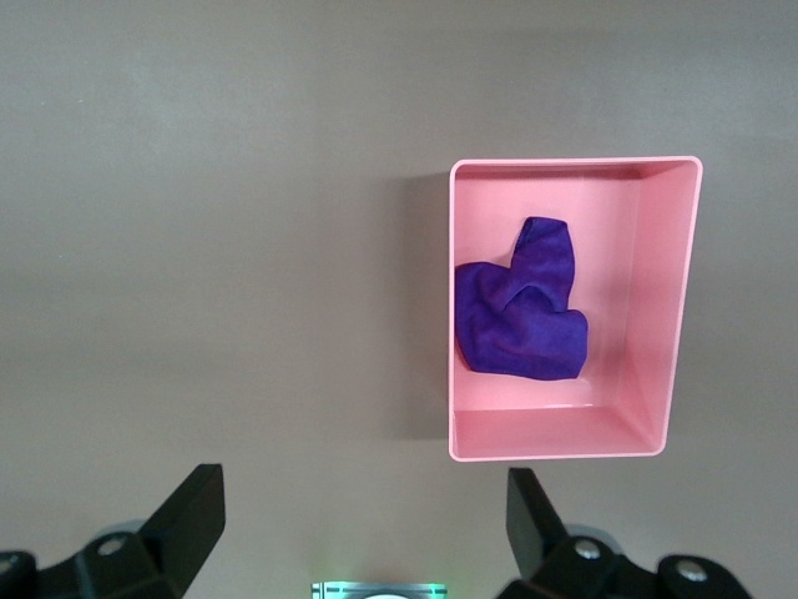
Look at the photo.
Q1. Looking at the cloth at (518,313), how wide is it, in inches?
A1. About 5.2 inches

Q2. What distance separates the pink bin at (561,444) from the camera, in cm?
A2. About 55.1 centimeters

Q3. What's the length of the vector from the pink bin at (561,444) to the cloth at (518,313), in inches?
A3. About 6.2 inches

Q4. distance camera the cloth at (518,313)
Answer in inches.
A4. About 21.9 inches

